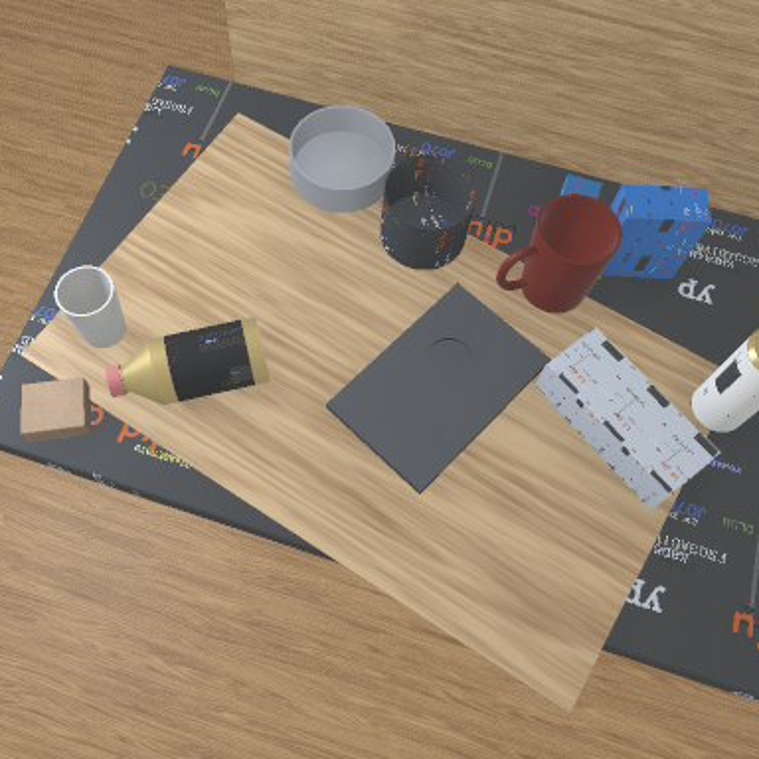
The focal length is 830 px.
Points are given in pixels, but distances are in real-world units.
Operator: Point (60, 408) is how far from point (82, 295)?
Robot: 120mm
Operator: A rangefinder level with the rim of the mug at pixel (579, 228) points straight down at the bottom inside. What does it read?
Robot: 102mm
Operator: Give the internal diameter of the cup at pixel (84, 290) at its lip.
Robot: 52mm
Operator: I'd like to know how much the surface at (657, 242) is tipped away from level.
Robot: 90 degrees
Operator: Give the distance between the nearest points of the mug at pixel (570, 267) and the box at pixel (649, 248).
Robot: 8mm
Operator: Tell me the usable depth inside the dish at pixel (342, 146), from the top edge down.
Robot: 39mm
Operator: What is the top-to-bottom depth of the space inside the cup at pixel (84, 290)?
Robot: 76mm
